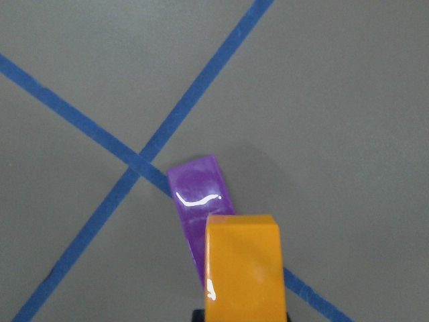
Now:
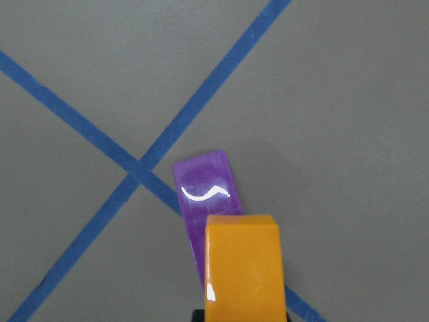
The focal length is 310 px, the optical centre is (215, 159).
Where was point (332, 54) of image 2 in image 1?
[313, 48]
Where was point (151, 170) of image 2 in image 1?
[151, 162]
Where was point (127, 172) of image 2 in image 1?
[127, 165]
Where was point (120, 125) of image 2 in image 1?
[120, 121]
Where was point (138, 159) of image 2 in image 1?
[137, 152]
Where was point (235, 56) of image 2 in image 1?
[224, 54]
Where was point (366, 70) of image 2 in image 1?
[345, 62]
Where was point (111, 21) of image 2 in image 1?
[107, 24]
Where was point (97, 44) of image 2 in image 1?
[95, 47]
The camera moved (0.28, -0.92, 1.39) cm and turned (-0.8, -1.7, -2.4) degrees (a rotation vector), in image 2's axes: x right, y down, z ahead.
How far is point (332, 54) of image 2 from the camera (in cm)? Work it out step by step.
Same point in image 1: (313, 48)
Lens distortion: small
Corrected for the turn = (313, 48) rotated by (0.8, 1.7, 2.4) degrees = (328, 46)
Disparity in y = 46 - 54 = -8 px, too small to triangulate
Estimated depth ~ 18.8 cm
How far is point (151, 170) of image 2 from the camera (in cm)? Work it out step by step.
Same point in image 1: (151, 162)
Lens distortion: small
Corrected for the turn = (151, 162) rotated by (0.8, 1.7, 2.4) degrees = (161, 155)
Disparity in y = 155 - 170 = -15 px
Pixels from centre = 155 - 159 = -4 px
Depth = (focal length * move down - pixels from centre * move ahead) / disparity = (310 * (-0.92) - (-4) * 1.39) / (-15) = (-285.2 - (-5.56)) / (-15) = -279.64 / (-15) = 18.6 cm
